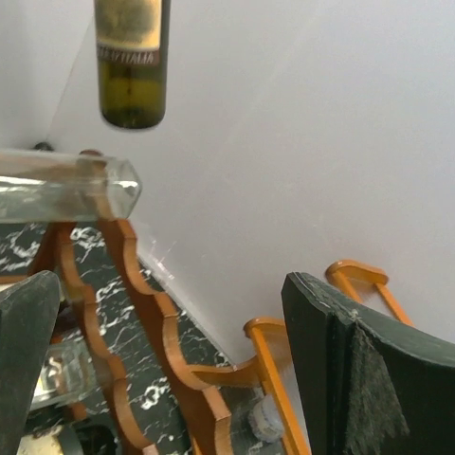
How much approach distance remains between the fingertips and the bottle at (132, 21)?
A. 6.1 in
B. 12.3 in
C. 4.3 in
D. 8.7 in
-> B.
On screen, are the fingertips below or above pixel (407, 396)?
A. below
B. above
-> B.
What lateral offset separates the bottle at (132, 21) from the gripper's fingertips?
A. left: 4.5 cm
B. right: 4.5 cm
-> A.
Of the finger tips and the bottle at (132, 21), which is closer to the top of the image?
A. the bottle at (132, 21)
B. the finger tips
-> A.
